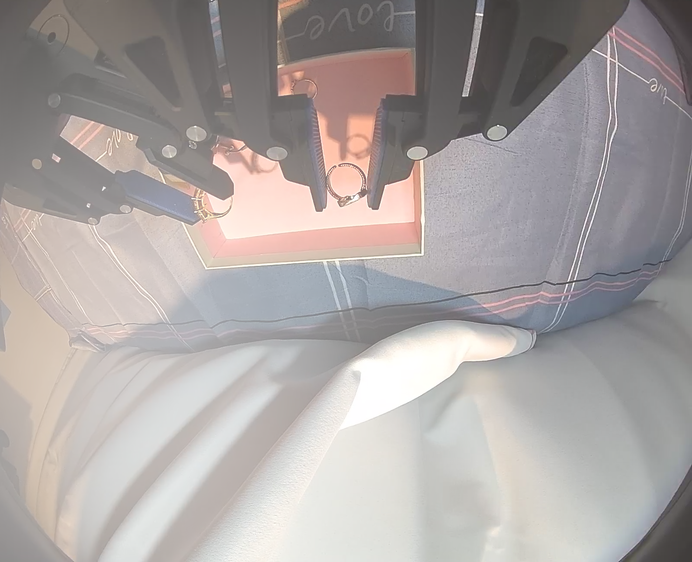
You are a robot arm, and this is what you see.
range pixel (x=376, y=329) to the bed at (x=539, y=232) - 9.0 inches
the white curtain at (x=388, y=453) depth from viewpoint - 7.8 inches
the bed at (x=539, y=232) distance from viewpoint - 8.9 inches
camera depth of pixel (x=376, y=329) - 13.1 inches
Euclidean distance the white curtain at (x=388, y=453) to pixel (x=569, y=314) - 13.1 inches
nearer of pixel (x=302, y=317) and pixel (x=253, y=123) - Pixel (x=253, y=123)
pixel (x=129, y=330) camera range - 15.6 inches
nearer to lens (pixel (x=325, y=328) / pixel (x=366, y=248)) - Pixel (x=366, y=248)
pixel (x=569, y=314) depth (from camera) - 11.6 inches
